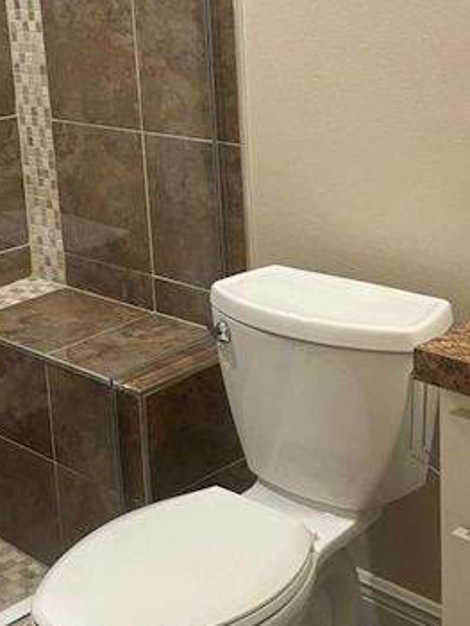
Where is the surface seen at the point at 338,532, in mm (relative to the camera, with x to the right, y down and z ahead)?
(168, 355, 1910)

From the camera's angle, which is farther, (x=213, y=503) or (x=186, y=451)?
(x=186, y=451)

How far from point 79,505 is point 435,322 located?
854mm

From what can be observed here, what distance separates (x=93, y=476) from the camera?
2228 mm

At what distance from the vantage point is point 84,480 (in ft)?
7.34

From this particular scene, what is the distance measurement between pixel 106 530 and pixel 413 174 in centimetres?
79

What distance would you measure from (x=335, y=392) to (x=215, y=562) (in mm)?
326

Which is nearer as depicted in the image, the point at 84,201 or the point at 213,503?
the point at 213,503

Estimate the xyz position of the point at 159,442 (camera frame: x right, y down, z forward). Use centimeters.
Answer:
(-14, 24, 219)

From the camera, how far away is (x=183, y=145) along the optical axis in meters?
2.29

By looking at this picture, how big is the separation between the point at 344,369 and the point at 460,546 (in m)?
0.46

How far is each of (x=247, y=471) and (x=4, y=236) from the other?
706mm

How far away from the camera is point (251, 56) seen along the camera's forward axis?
2.17 m

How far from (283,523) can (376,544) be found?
0.51 m

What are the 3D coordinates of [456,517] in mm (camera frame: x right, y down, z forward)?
(264, 243, 1401)

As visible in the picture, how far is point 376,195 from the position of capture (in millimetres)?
2036

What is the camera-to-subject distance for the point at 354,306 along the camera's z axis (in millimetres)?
1876

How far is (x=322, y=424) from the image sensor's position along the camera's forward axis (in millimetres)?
1874

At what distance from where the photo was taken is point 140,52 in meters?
2.23

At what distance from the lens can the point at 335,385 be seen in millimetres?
1833
